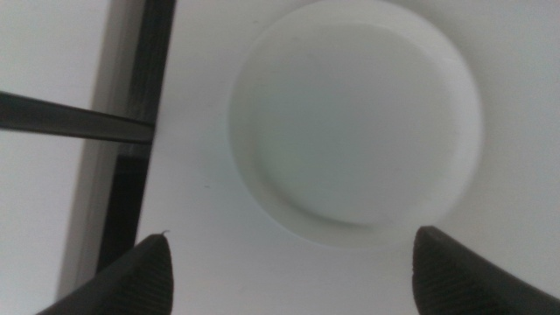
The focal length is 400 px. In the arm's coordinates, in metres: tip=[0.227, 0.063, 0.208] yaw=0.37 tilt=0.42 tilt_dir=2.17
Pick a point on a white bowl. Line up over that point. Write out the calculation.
White bowl: at (353, 122)
Going straight down, the gripper lands at: (314, 202)
Offset right in the picture ≈ 0.033 m
Offset up in the picture ≈ 0.059 m
Picture right, in the arm's axes = (cos(yaw), sin(yaw)) = (cos(0.37), sin(0.37)) = (0.932, 0.362)
Picture up, in the arm's axes = (-sin(yaw), cos(yaw)) = (-0.362, 0.932)
Move = offset right × picture right + offset up × picture up = 0.033 × (0.932, 0.362) + 0.059 × (-0.362, 0.932) = (0.009, 0.067) m
Target = tip + move = (0.227, 0.063) + (0.009, 0.067) = (0.236, 0.130) m
Length of the move = √(0.009² + 0.067²) = 0.068 m
Lined up to begin with (within 0.02 m)? 0.068 ≥ 0.02, so no
